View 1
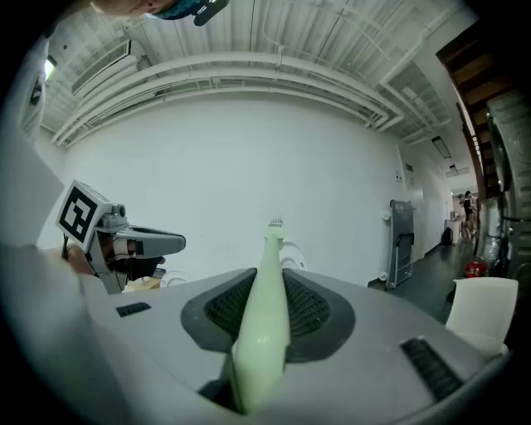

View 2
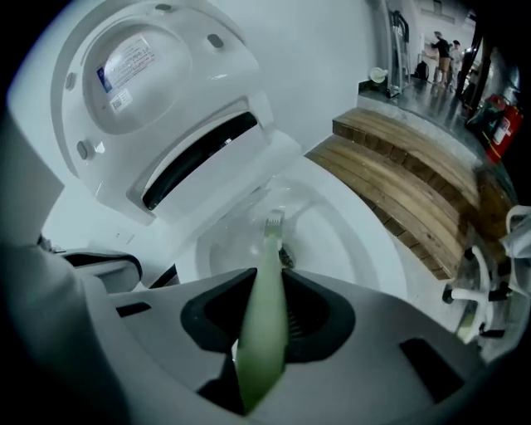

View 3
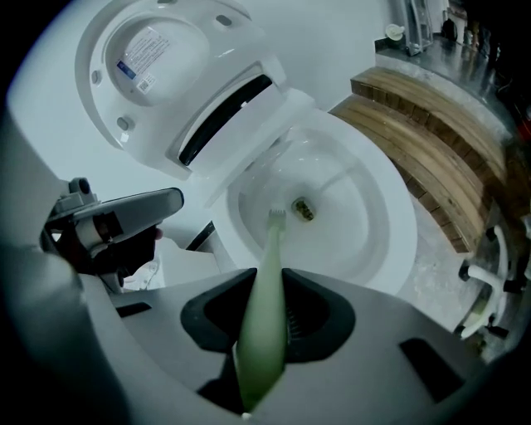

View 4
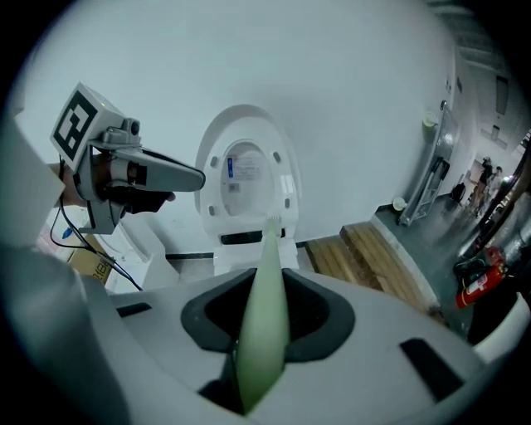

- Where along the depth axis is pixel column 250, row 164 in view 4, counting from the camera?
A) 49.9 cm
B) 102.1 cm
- A)
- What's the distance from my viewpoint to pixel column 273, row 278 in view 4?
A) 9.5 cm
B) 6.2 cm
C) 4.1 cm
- A)
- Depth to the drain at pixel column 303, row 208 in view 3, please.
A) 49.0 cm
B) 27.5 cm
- A)
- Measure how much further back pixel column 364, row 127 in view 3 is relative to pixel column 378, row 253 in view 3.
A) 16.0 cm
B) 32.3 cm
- B)
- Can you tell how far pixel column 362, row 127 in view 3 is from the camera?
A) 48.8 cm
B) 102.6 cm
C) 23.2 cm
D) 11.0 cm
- A)
